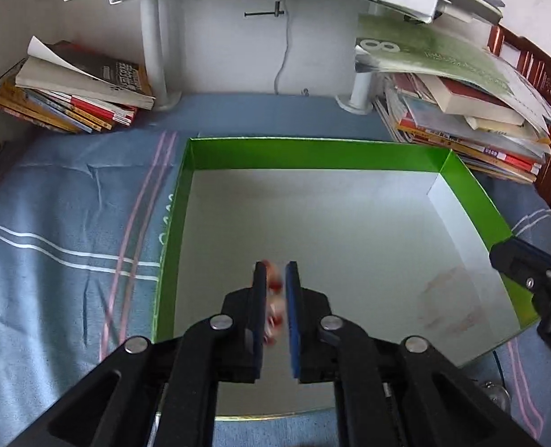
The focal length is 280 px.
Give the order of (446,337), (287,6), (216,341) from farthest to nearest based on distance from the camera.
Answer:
1. (287,6)
2. (446,337)
3. (216,341)

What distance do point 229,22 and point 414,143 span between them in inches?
13.87

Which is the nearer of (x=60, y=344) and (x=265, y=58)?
(x=60, y=344)

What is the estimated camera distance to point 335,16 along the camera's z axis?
1.176 feet

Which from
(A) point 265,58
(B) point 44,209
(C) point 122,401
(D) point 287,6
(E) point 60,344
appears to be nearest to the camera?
(C) point 122,401

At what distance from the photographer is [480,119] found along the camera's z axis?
9.86 inches

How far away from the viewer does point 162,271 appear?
0.14 meters

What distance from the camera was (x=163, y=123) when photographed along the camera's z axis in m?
0.35

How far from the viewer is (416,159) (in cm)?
25.4

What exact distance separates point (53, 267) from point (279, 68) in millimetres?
459

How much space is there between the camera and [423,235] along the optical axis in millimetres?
262

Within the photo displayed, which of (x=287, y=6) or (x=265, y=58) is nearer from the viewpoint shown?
(x=287, y=6)

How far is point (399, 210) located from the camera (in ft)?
0.93

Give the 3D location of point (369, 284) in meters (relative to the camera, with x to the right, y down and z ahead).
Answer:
(0.080, 0.053, 0.223)

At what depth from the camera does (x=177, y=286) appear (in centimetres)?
16.9

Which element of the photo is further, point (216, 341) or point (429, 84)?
point (429, 84)

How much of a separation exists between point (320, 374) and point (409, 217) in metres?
0.25

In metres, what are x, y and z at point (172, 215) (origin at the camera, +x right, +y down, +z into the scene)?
(-0.065, -0.005, 0.166)

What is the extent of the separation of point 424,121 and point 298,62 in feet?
0.89

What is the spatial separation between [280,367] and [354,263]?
11.1cm

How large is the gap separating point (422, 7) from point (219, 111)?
33.7 centimetres

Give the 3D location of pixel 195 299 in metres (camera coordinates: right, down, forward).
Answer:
(-0.061, 0.059, 0.200)

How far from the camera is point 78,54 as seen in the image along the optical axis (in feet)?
0.99
